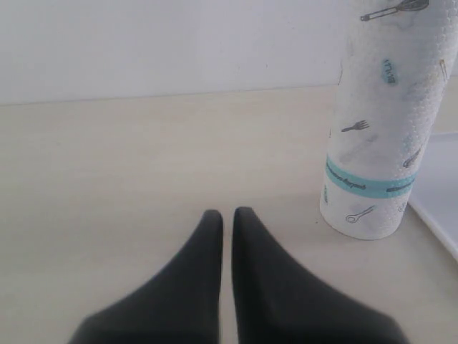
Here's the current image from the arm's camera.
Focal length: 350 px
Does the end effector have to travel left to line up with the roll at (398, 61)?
No.

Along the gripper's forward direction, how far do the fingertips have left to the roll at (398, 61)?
0.160 metres.

